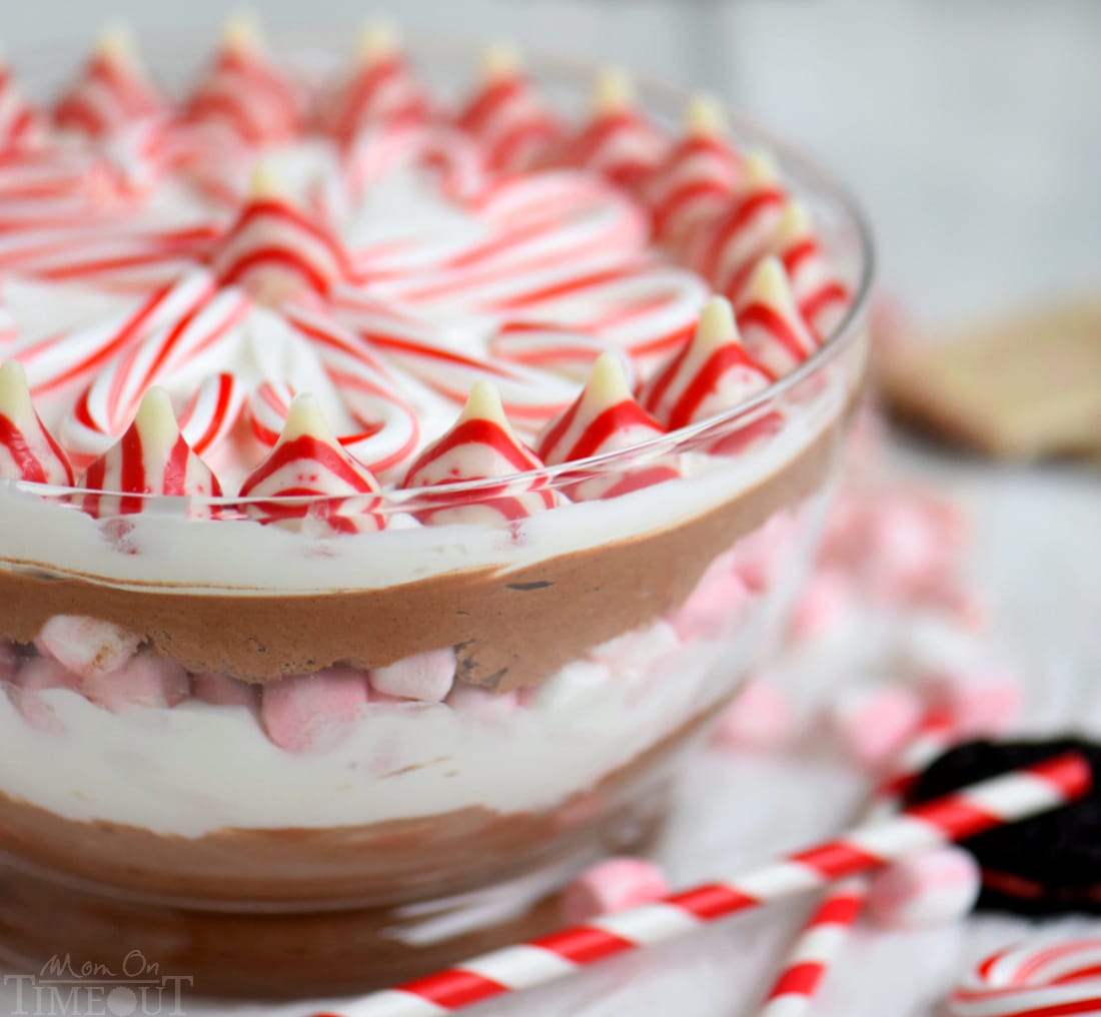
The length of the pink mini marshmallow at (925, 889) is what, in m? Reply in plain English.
Probably 0.016 meters.
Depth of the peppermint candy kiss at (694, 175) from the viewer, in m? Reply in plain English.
It's about 0.342 meters away.
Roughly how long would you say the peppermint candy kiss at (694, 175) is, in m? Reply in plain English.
My estimate is 0.023 meters.
